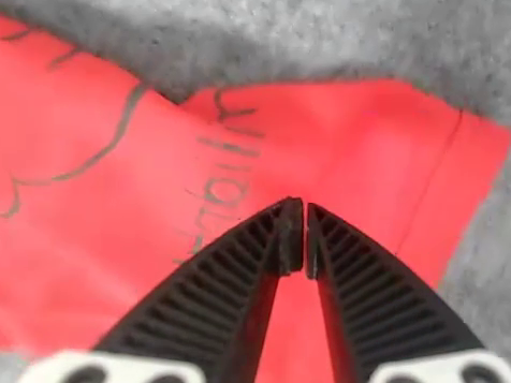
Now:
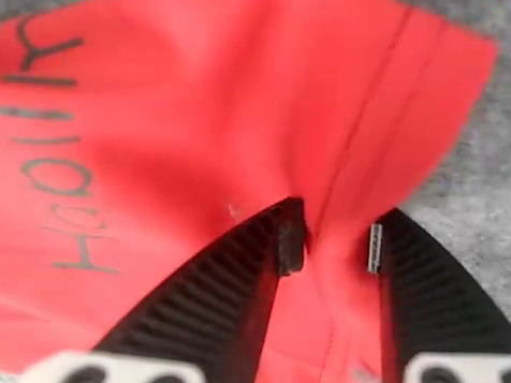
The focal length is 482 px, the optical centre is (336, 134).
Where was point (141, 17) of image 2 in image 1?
[290, 100]
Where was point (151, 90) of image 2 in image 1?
[286, 145]
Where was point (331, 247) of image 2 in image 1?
hidden
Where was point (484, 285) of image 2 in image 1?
[464, 315]
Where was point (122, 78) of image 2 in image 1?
[270, 136]
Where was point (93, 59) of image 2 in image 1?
[254, 121]
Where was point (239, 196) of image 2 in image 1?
hidden
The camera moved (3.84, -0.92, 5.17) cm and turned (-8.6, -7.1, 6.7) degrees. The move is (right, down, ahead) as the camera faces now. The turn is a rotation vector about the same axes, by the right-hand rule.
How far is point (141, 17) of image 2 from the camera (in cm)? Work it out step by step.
In image 1: (290, 100)
Lens distortion: small
Corrected for the turn = (290, 100) rotated by (8.6, 7.1, -6.7) degrees = (342, 29)
Shift in x = 342 − 141 = 201 px
Pixels from centre = 342 − 336 = 6 px
Depth = (focal length × move right − pixels from centre × move ahead) ÷ shift = (482 × 3.84 − 6 × 5.17) ÷ 201 = (1850.88 − 31.02) ÷ 201 = 1819.86 ÷ 201 = 9.1 cm
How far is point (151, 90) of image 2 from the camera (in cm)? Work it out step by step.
In image 1: (286, 145)
Lens distortion: small
Corrected for the turn = (286, 145) rotated by (8.6, 7.1, -6.7) degrees = (343, 75)
Shift in x = 343 − 151 = 192 px
Pixels from centre = 343 − 336 = 7 px
Depth = (focal length × move right − pixels from centre × move ahead) ÷ shift = (482 × 3.84 − 7 × 5.17) ÷ 192 = (1850.88 − 36.19) ÷ 192 = 1814.69 ÷ 192 = 9.5 cm
